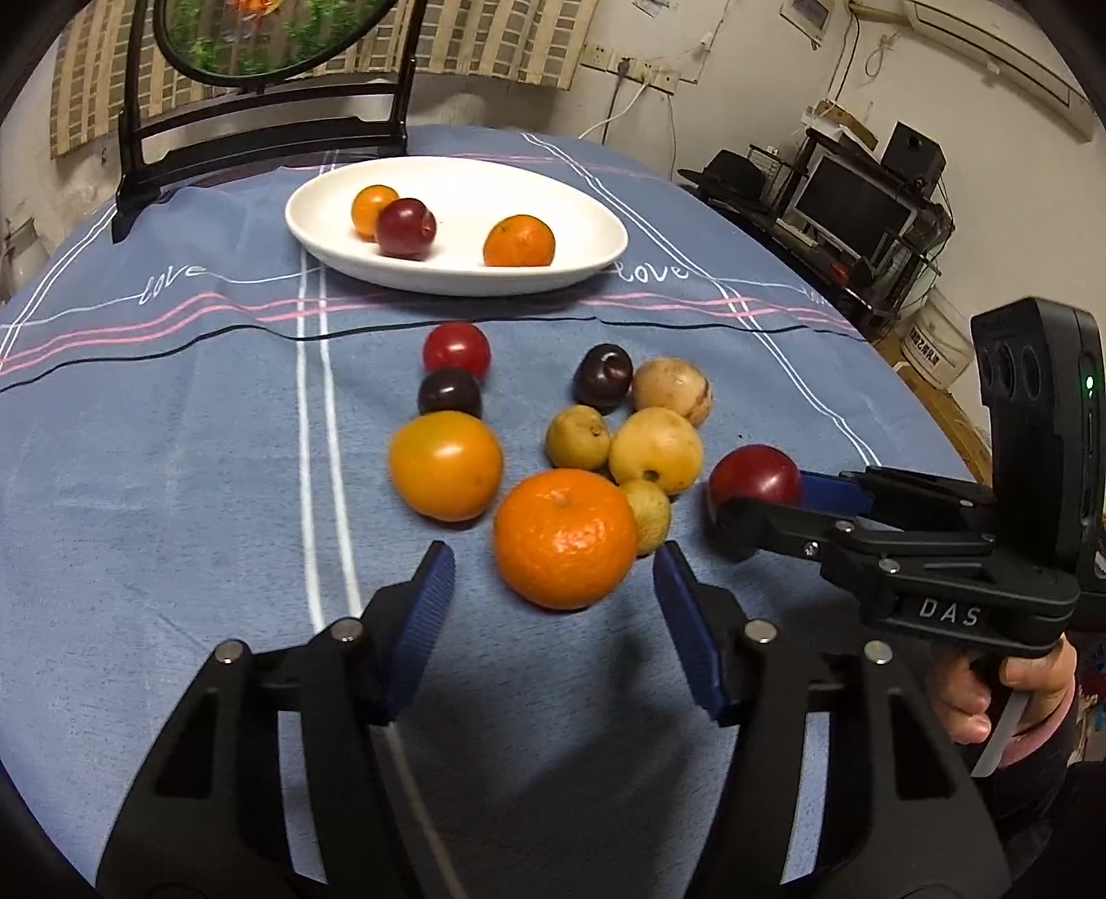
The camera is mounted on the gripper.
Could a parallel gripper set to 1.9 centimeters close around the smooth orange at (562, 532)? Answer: No
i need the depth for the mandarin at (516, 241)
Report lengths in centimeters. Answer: Looks like 22.2 centimeters.
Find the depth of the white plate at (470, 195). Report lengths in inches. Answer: Roughly 13.2 inches.
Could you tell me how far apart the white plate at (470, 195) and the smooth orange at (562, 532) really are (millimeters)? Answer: approx 339 millimeters
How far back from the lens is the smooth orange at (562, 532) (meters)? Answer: The smooth orange at (562, 532) sits about 0.117 meters away.
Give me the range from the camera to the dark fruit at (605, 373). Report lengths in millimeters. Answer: Estimated at 193 millimeters.
